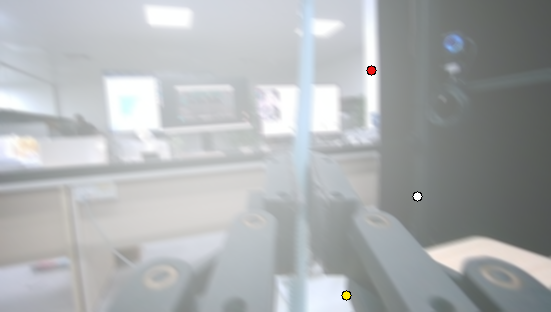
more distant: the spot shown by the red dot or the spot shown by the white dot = The spot shown by the red dot
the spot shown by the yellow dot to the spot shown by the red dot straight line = 2.42 metres
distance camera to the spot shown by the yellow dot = 0.29 metres
